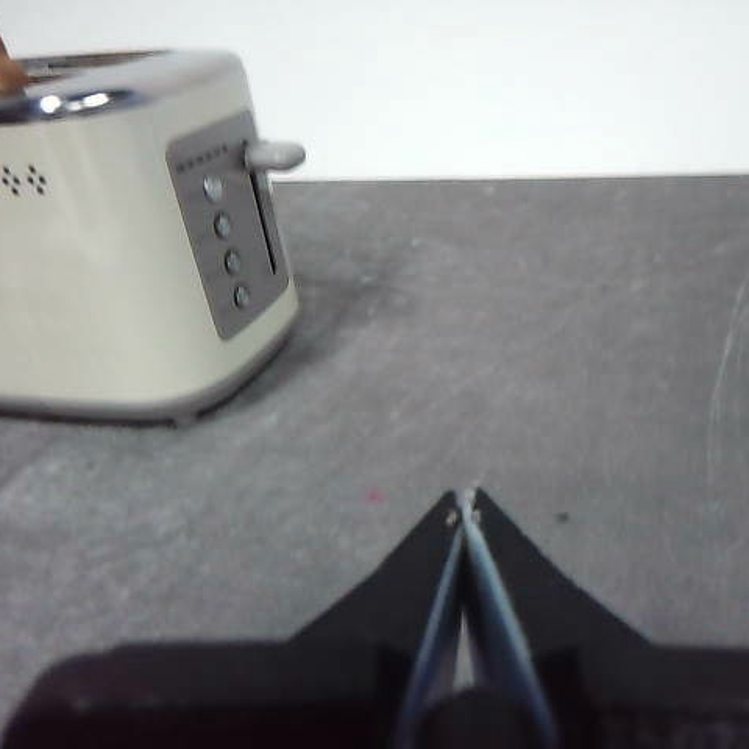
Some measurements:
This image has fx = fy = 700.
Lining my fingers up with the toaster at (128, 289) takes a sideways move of 16.4 centimeters to the left.
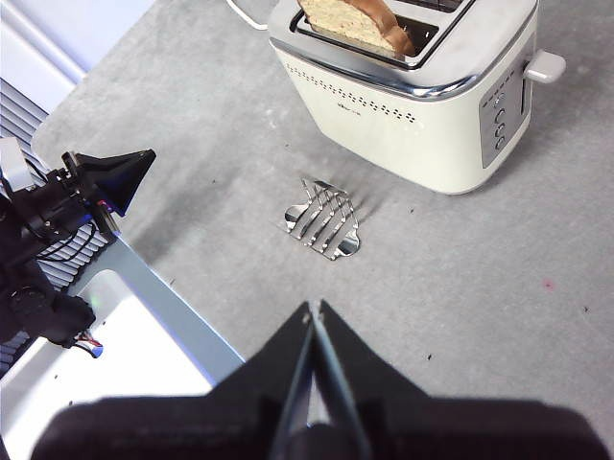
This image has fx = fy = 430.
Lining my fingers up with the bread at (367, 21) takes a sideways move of 4.3 centimeters to the right.
